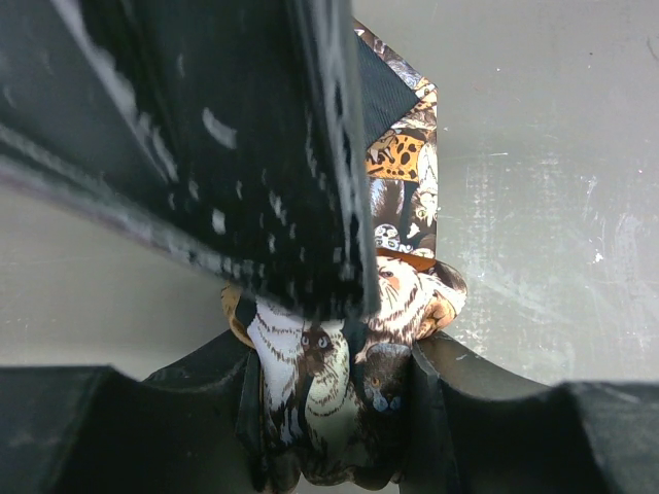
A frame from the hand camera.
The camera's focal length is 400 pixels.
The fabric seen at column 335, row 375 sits 6.4 cm from the gripper's fingertips.
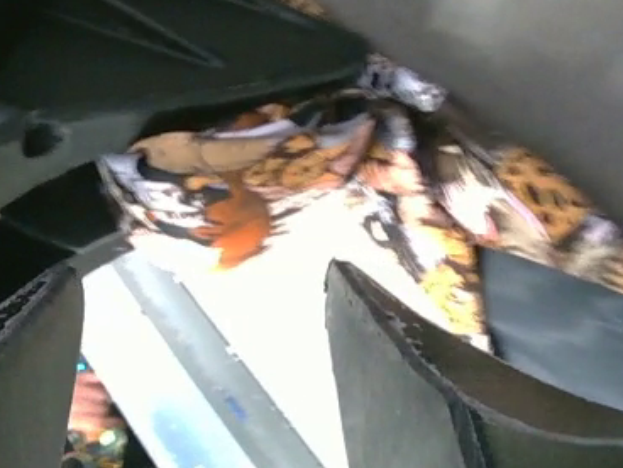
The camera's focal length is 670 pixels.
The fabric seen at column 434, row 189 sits 6.1 cm from the gripper's fingertips.
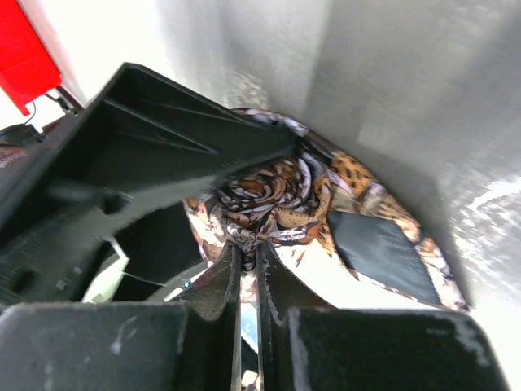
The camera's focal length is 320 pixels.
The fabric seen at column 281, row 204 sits 2.2 cm from the gripper's fingertips.
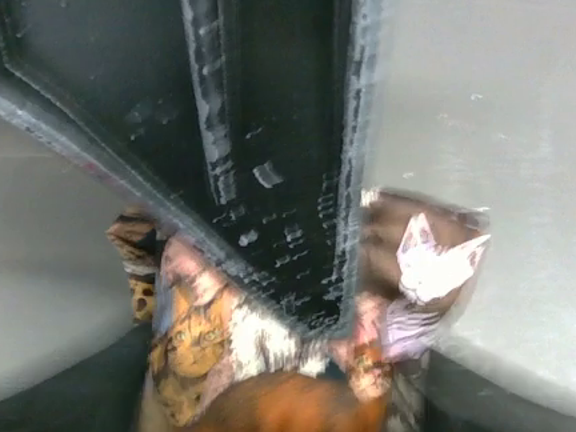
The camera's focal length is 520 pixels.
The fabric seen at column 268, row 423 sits 5.5 cm from the gripper's fingertips.
